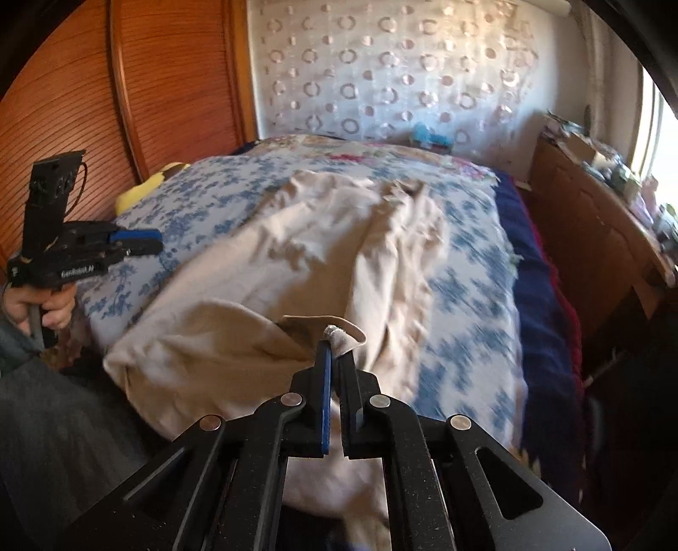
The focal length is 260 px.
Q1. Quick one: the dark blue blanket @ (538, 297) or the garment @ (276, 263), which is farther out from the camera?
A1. The dark blue blanket

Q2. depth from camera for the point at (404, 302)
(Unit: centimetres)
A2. ~21.6 cm

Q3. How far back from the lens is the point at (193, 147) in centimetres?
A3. ~102.9 cm

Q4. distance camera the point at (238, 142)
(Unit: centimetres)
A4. ~132.4 cm

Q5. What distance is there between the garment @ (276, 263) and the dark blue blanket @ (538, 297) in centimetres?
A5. ~70.3 cm

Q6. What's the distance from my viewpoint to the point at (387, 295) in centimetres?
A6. ~19.6 cm

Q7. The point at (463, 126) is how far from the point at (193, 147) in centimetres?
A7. ~187.9 cm

